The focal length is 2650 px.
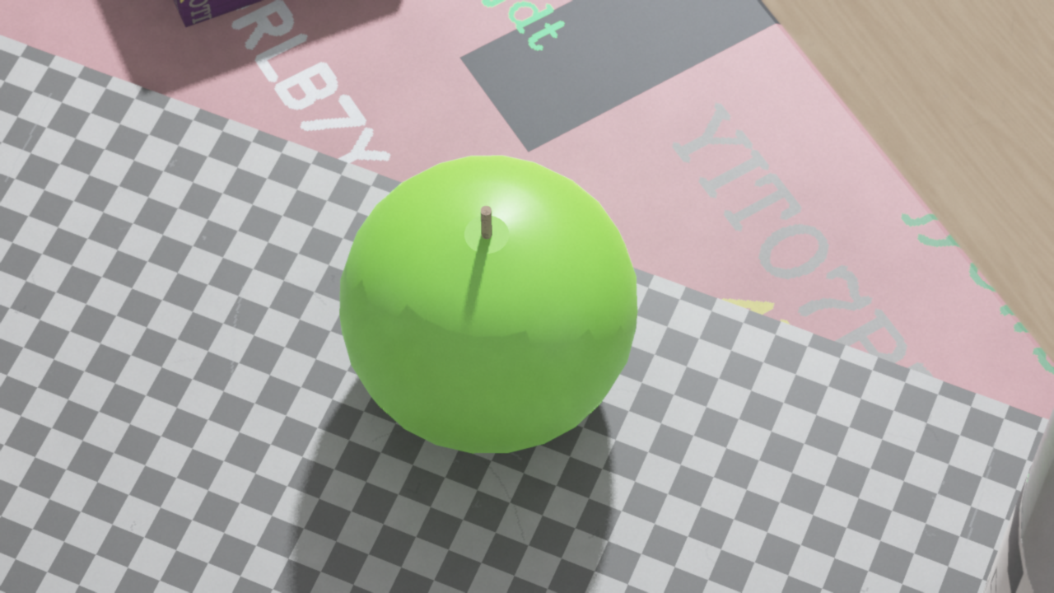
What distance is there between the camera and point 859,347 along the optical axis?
642 millimetres

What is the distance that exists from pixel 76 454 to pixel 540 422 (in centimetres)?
11.6

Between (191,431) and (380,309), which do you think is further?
(191,431)

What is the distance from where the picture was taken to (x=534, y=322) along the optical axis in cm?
57.7

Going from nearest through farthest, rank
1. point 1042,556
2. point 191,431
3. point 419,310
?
point 1042,556
point 419,310
point 191,431

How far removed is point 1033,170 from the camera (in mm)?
1399

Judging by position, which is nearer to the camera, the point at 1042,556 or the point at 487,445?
the point at 1042,556

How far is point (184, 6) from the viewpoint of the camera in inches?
26.74

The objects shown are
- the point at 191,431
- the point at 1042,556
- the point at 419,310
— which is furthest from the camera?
the point at 191,431

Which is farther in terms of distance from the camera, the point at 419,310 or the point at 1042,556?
the point at 419,310

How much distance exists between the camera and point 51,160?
666 millimetres

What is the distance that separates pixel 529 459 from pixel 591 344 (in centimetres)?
5.0

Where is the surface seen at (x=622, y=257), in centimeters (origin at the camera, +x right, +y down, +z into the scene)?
(2.1, -0.9, 59.8)

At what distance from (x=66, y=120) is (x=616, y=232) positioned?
157 millimetres

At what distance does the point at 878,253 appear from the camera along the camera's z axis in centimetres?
65.5

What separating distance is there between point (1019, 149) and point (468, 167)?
2.806 ft

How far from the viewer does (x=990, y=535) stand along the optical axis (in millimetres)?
615

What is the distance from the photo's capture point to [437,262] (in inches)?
22.83

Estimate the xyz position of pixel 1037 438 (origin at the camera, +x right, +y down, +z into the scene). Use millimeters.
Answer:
(121, 34, 628)

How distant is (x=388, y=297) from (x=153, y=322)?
0.279 feet

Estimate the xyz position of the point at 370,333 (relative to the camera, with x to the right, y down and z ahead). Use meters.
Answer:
(-0.035, 0.008, 0.588)

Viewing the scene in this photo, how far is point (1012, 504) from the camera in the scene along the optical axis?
0.62 metres

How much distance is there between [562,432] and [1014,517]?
160 mm
